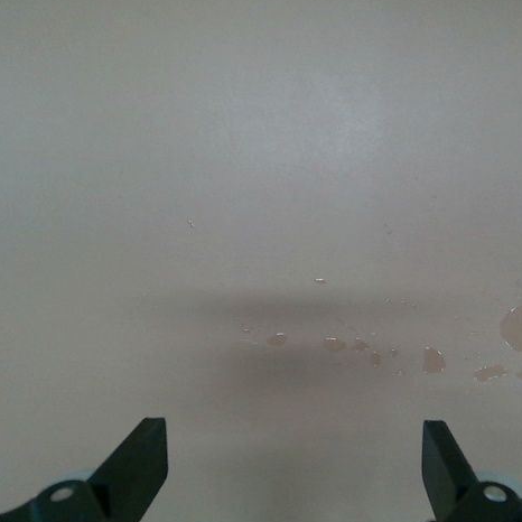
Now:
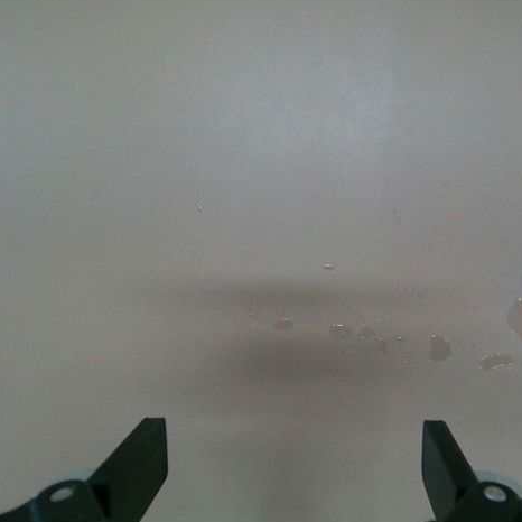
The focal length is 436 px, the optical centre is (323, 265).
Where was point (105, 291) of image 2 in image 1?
[99, 309]
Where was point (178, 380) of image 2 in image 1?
[172, 396]
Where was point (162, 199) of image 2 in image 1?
[155, 217]
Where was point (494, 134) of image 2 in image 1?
[482, 147]
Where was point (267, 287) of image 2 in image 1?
[259, 302]
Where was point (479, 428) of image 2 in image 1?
[476, 440]
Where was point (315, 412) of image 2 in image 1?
[310, 427]
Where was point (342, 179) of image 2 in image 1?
[332, 194]
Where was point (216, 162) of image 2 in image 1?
[208, 179]
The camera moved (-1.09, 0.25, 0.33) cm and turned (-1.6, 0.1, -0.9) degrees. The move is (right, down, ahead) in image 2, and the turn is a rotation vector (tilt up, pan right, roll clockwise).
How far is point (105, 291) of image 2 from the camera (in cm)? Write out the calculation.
Match in image 1: (99, 309)
Lens distortion: small
Corrected for the turn = (99, 309) rotated by (1.6, -0.1, 0.9) degrees = (98, 293)
Shift in x = 98 - 105 = -7 px, too small to triangulate
Depth by eye ≈ 56.2 cm
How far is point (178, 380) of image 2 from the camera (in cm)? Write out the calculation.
Match in image 1: (172, 396)
Lens distortion: small
Corrected for the turn = (172, 396) rotated by (1.6, -0.1, 0.9) degrees = (170, 381)
Shift in x = 170 - 178 = -8 px, too small to triangulate
Depth by eye ≈ 58.4 cm
